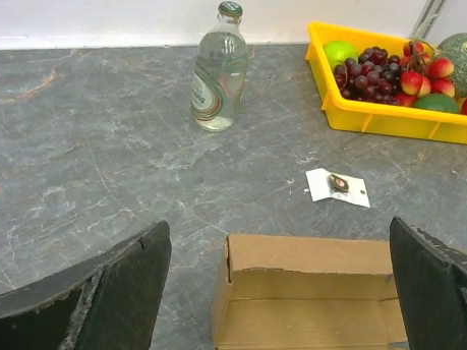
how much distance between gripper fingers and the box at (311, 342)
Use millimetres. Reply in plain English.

The gap between the jaw tips and the box at (311, 342) is about 275 mm.

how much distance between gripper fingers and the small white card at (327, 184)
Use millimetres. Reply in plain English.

The gap between the jaw tips and the small white card at (327, 184) is about 386 mm.

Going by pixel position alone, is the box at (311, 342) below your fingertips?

Yes.

